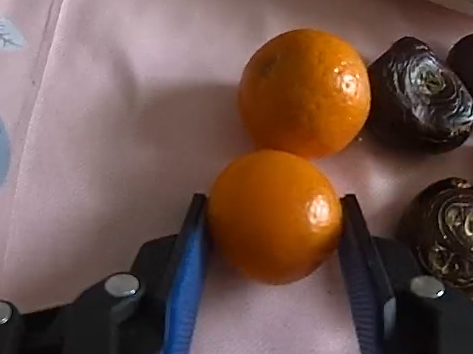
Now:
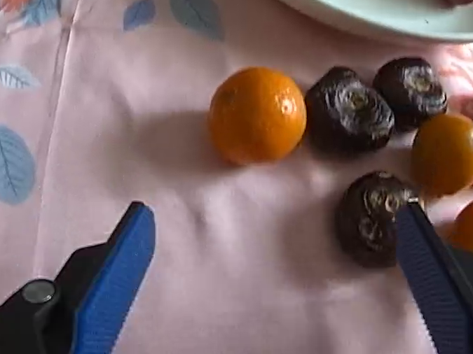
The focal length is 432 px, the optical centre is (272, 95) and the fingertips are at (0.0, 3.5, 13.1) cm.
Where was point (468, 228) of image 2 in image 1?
out of view
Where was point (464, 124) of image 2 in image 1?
out of view
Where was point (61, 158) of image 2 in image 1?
[42, 139]
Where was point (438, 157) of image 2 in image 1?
out of view
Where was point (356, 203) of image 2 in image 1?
[428, 222]
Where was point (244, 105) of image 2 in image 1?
[290, 78]
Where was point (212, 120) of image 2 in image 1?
[244, 96]
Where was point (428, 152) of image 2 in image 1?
out of view
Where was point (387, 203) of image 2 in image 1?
[466, 224]
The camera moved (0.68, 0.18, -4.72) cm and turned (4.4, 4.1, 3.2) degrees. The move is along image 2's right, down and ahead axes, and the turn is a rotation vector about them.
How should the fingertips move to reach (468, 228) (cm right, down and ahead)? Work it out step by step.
In image 1: out of view, so can't triangulate
Depth by eye: about 16.2 cm
Right of the camera: about 8.2 cm
Down from the camera: about 5.6 cm
From the fingertips = (right, down, depth) - fingertips = (8.2, 5.6, 16.2) - (0.0, 3.5, 13.1) = (8.2, 2.1, 3.1) cm
Between the fingers? no
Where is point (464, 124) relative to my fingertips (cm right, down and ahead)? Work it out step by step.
In image 1: out of view, so can't triangulate
Depth by eye: about 18.2 cm
Right of the camera: about 8.7 cm
Down from the camera: about 1.3 cm
From the fingertips = (right, down, depth) - fingertips = (8.7, 1.3, 18.2) - (0.0, 3.5, 13.1) = (8.7, -2.2, 5.1) cm
Between the fingers? no
